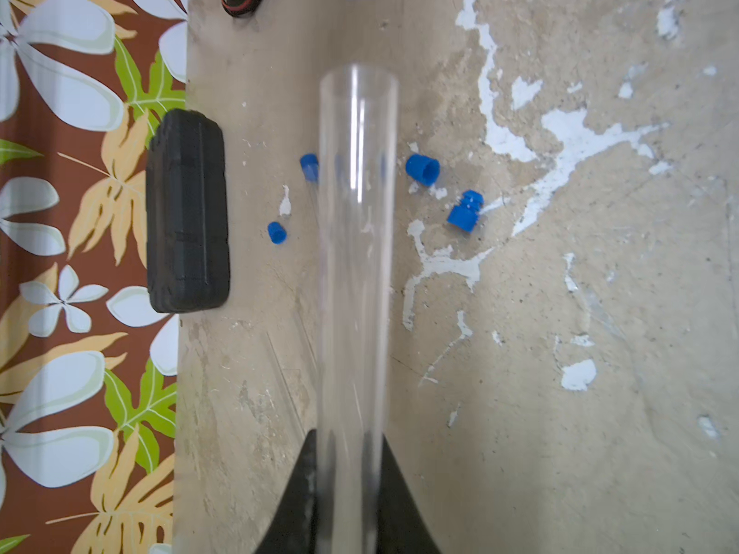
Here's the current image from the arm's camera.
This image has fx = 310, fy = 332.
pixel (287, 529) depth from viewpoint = 0.060 m
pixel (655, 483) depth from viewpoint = 0.143 m
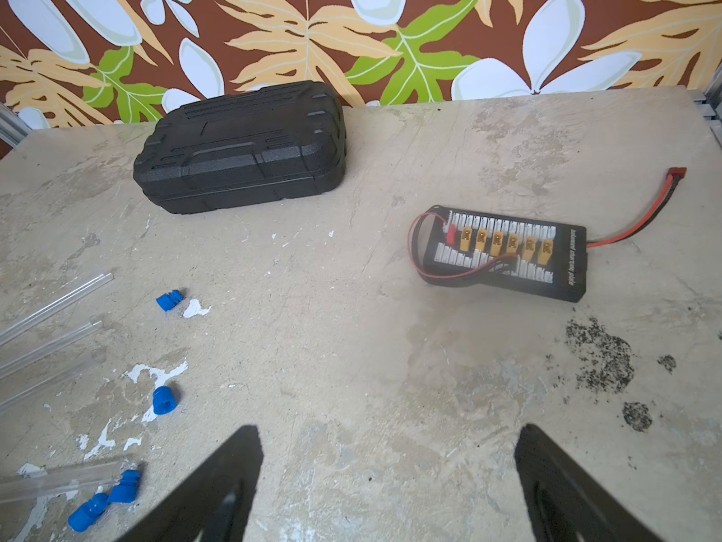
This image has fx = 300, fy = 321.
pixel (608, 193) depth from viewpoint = 0.293 m
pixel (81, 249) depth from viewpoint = 0.438 m
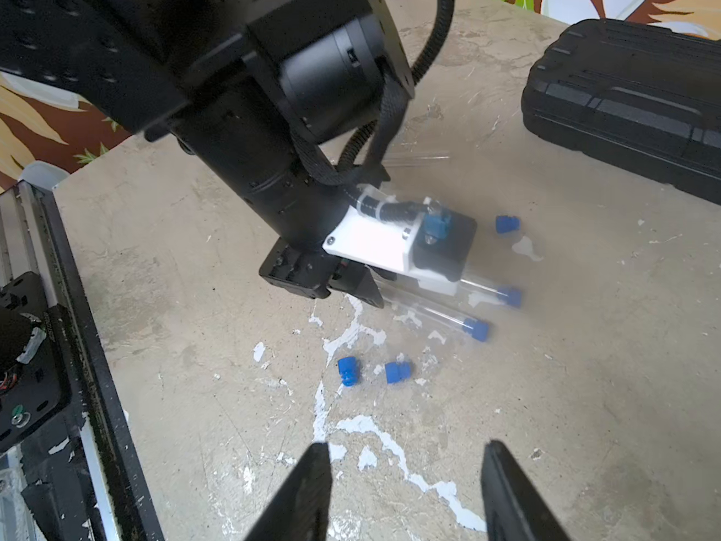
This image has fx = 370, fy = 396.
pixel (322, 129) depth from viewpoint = 0.190 m
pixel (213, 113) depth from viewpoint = 0.190 m
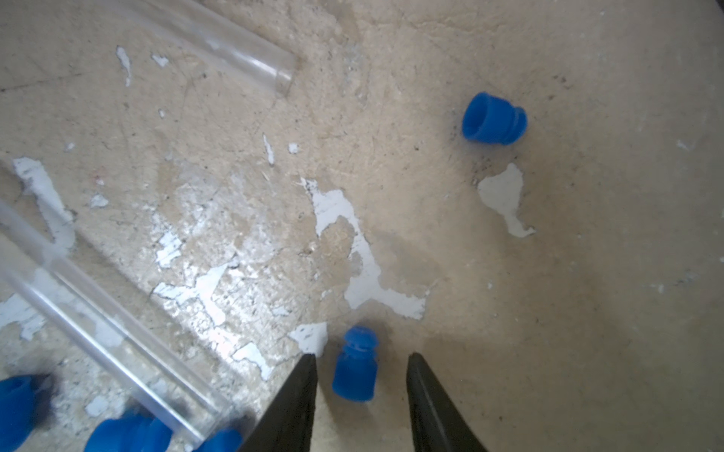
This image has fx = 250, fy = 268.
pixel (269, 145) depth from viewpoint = 0.099 m
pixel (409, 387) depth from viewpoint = 0.095 m
